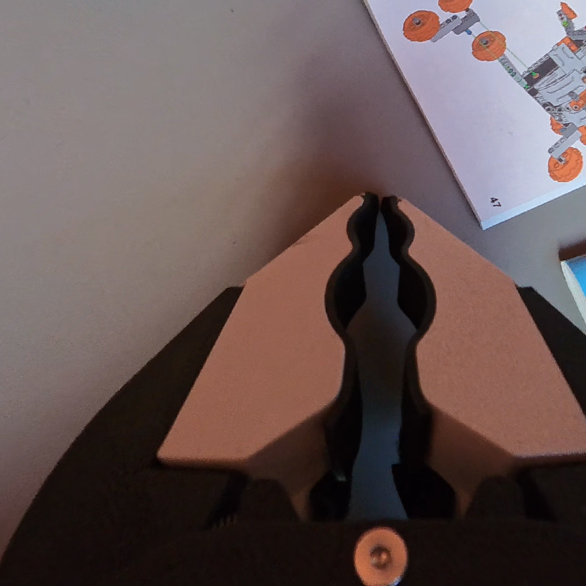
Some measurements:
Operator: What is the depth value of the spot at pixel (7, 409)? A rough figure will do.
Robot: around 14 centimeters
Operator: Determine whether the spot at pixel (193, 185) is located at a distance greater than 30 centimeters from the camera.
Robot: nope
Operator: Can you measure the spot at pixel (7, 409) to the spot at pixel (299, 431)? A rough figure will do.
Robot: around 10 centimeters
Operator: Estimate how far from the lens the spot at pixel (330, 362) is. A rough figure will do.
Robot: around 8 centimeters
